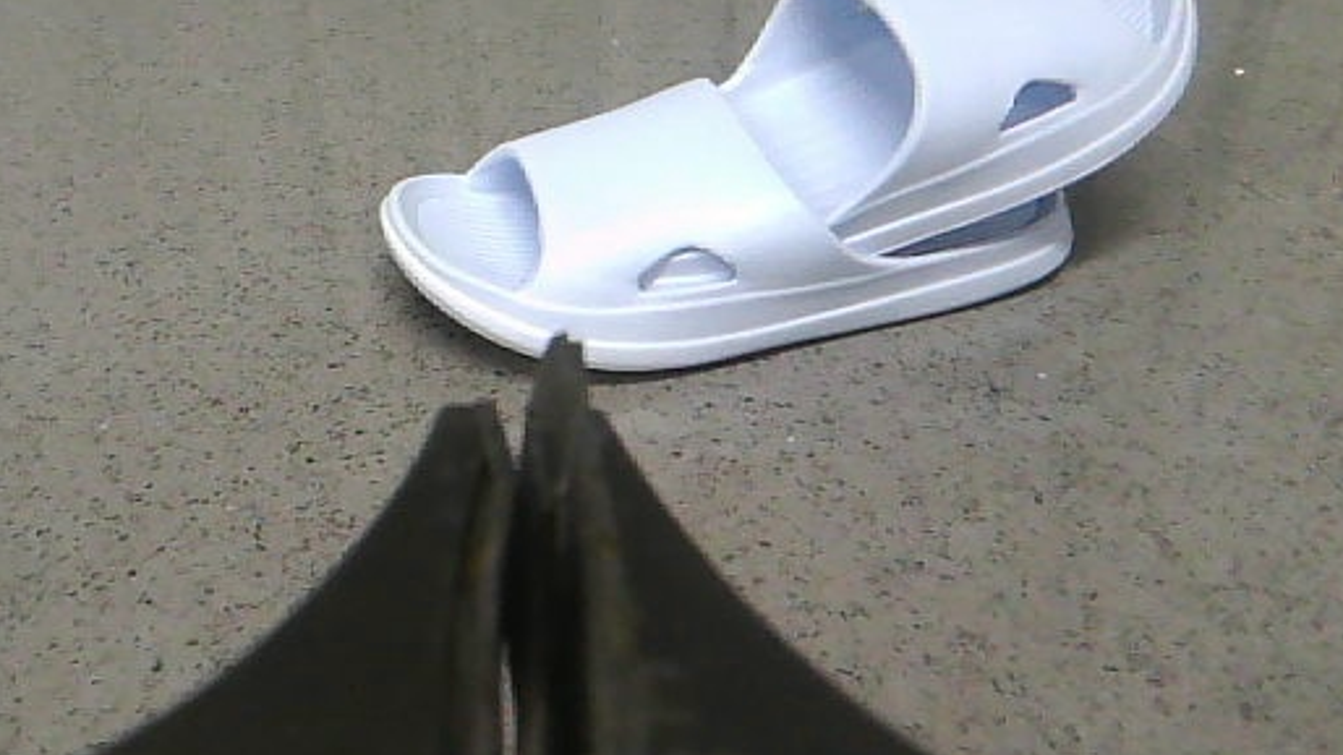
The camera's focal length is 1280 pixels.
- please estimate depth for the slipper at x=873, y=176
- 0.386 meters
